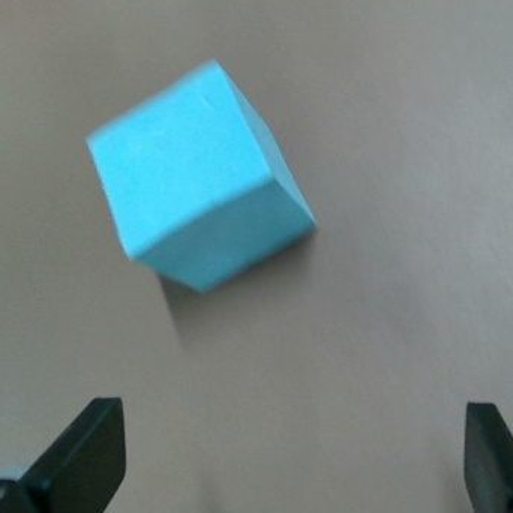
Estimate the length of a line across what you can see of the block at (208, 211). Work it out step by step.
Physical size: about 8.6 cm
Opposite edges: (147, 101), (242, 271)
Size in the image = sqrt((242 - 147)^2 + (271 - 101)^2) = 195 px
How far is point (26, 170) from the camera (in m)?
0.321
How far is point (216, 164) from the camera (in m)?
0.223
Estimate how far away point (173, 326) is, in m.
0.268
